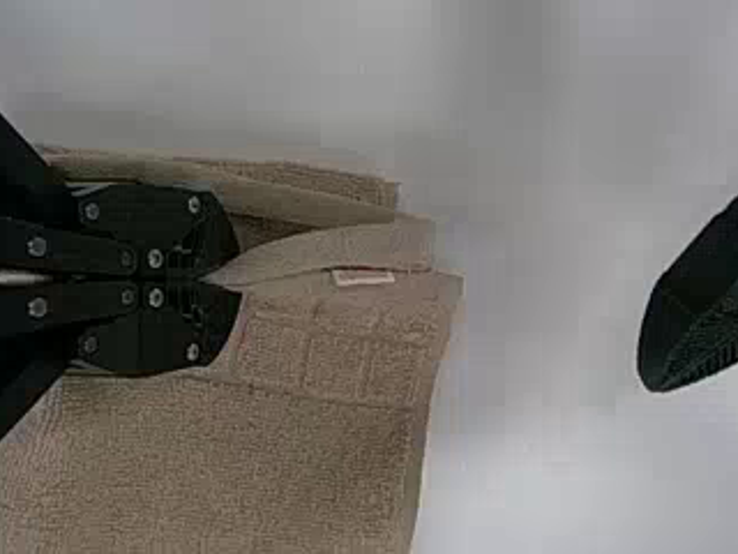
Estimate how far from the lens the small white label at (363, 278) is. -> About 9.2 inches.
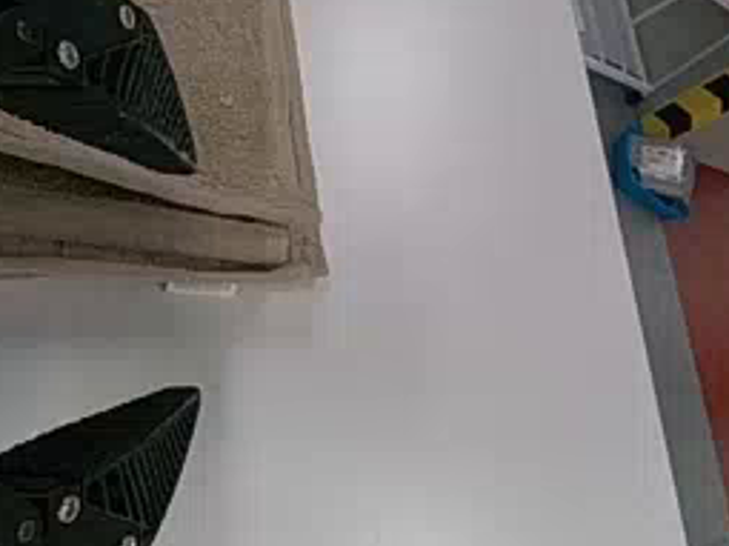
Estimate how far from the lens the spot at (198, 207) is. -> About 9.8 inches.
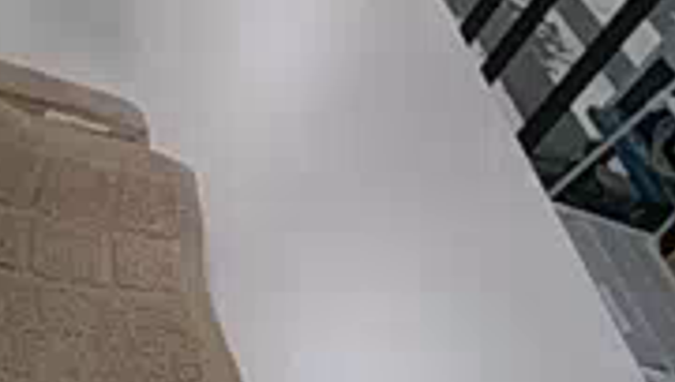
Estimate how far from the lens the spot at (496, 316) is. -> About 17.4 inches.
